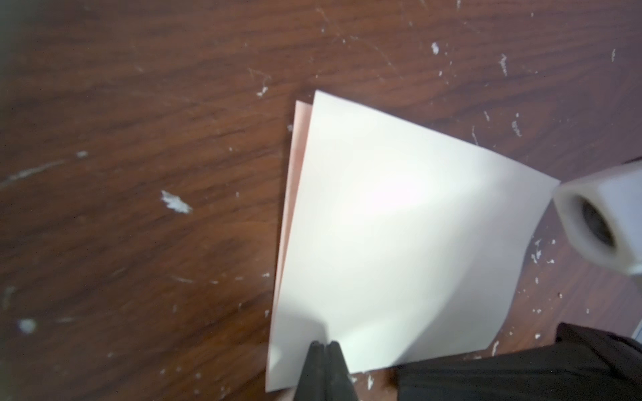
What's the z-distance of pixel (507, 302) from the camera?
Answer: 14.7 centimeters
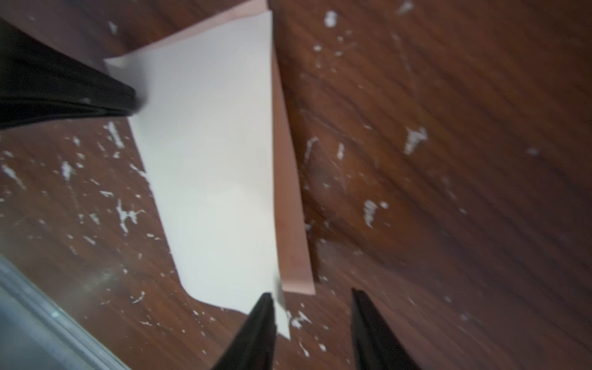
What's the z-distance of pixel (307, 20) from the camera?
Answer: 9.1 centimeters
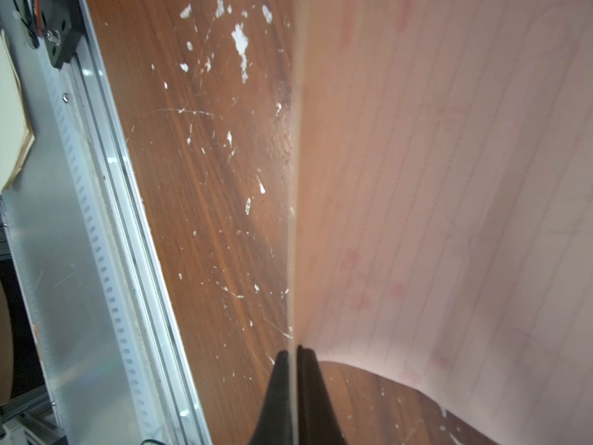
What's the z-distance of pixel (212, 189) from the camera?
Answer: 16.0 centimeters
